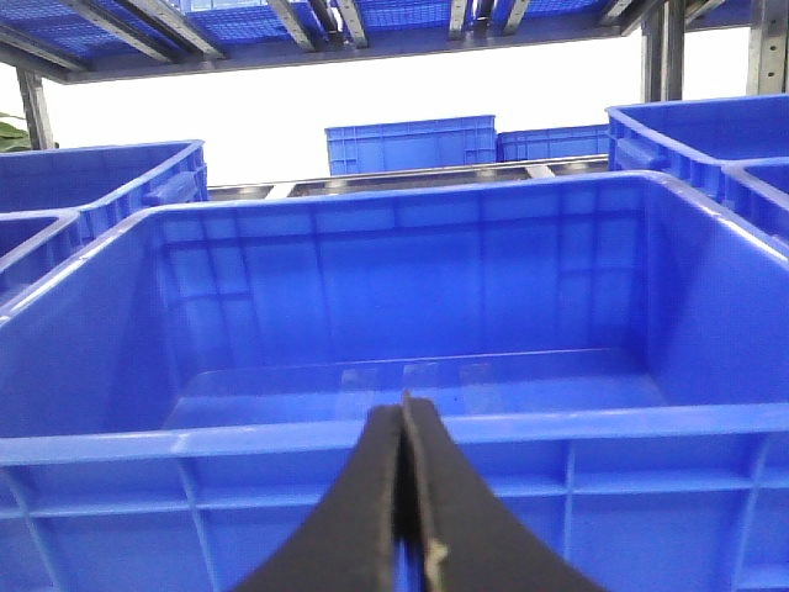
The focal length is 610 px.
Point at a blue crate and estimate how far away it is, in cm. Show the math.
Position in the image: (461, 141)
Edges: (328, 151), (494, 138)
Span in pixels = √((494 - 328)² + (151 - 138)²) = 167 px
Real span ≈ 42.7 cm
Distance = focal length × real span / span in pixels = 610 × 42.7 / 167 = 156.0 cm
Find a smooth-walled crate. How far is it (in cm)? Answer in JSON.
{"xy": [589, 326], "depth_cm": 53.8}
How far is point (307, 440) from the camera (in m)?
0.220
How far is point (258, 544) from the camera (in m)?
0.238
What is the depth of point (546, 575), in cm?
6.3
